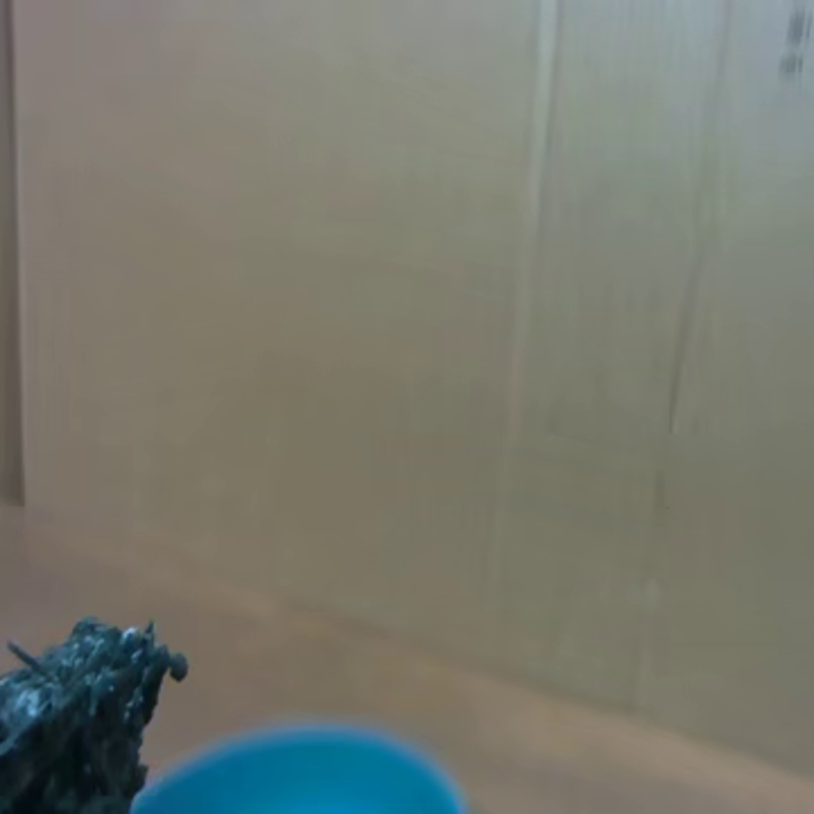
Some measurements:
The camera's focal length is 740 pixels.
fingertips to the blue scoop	37.0 centimeters
